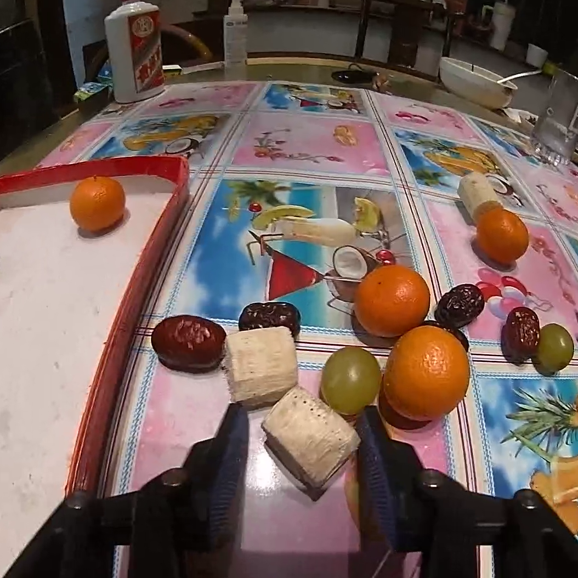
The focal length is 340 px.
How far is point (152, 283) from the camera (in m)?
0.16
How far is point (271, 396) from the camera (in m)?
0.12
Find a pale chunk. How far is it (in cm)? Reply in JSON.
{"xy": [310, 441], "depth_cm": 9.8}
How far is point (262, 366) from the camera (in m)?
0.12
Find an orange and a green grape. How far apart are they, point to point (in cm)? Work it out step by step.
Orange: at (427, 371), depth ~ 11.1 cm
Green grape: at (351, 380), depth ~ 11.9 cm
Difference across the image ~ 2.6 cm
Depth difference = 11.9 - 11.1 = 0.8 cm
Straight-line distance = sqrt(difference across the image**2 + depth difference**2) = sqrt(2.6**2 + 0.8**2) = 2.7 cm
